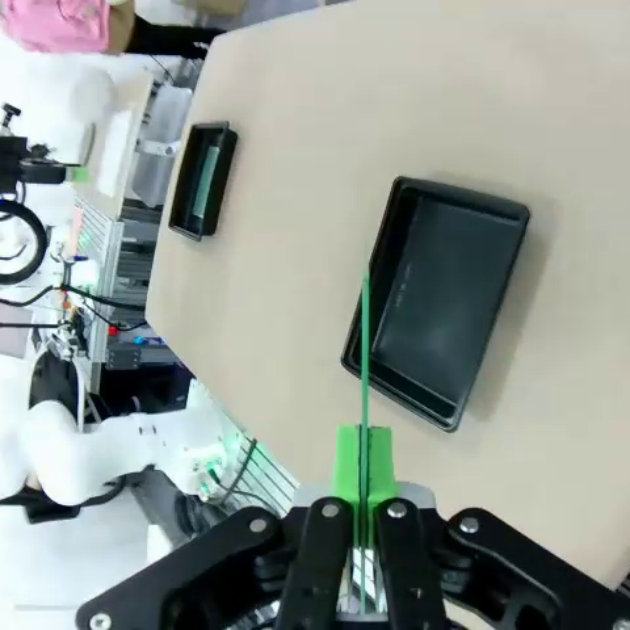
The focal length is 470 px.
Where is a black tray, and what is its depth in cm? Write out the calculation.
Location: (449, 242)
Edges: (395, 399), (465, 190)
Size in the image = √((465 − 395)² + (399 − 190)²) = 220 px
Physical size ≈ 18.8 cm
Distance = focal length × physical size ÷ size in the image = 470 × 18.8 ÷ 220 = 40.2 cm
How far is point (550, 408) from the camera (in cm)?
33.5
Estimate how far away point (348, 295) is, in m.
0.494
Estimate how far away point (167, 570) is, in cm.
8.1
